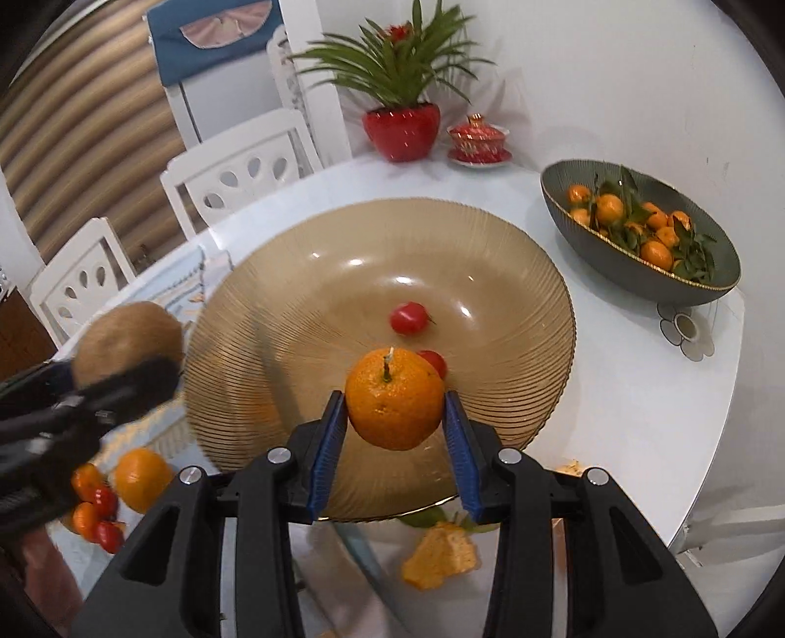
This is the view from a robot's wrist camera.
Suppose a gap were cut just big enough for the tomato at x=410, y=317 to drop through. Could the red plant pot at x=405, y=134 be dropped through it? no
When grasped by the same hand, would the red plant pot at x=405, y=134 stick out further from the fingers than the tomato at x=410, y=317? yes
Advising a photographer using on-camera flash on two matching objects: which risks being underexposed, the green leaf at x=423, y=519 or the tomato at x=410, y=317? the tomato
